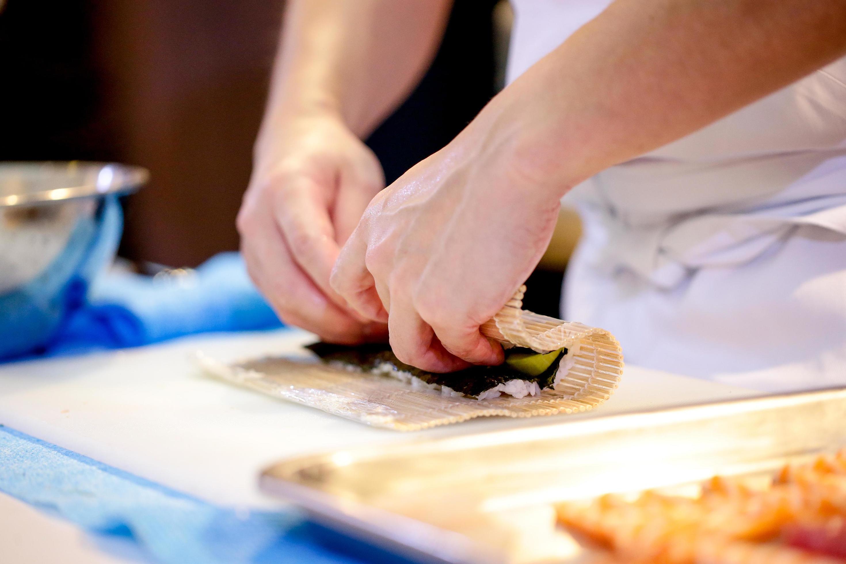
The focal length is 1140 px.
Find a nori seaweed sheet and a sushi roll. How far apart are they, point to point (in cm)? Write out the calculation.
Nori seaweed sheet: at (454, 380), depth ≈ 77.8 cm
Sushi roll: at (458, 383), depth ≈ 77.5 cm
Offset in the image plane ≈ 0.3 cm
Depth offset = 77.8 - 77.5 = 0.3 cm
Total distance = √(offset in the image plane² + depth offset²) = √(0.3² + 0.3²) = 0.4 cm
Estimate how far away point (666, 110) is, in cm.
63.1
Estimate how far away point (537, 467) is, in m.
0.609
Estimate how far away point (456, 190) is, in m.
0.679
